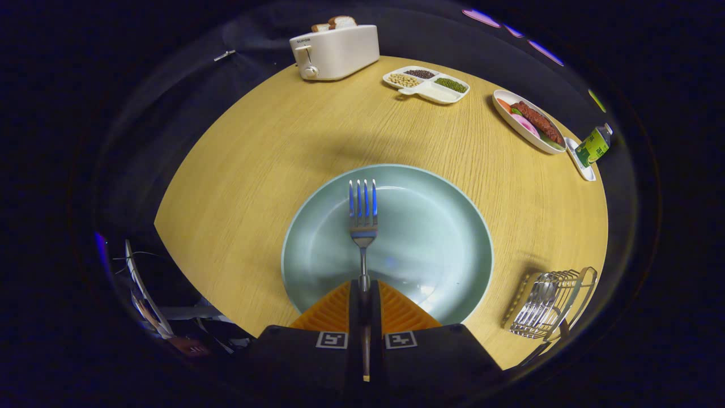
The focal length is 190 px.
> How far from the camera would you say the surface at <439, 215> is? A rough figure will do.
18 cm
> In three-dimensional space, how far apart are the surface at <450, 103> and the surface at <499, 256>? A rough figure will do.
30 cm
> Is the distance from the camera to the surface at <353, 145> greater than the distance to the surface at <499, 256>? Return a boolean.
true
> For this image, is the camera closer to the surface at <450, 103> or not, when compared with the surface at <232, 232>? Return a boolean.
false
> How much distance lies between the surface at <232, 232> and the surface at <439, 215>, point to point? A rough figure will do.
26 cm
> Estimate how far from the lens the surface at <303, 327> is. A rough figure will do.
8 cm
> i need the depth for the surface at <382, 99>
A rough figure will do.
27 cm
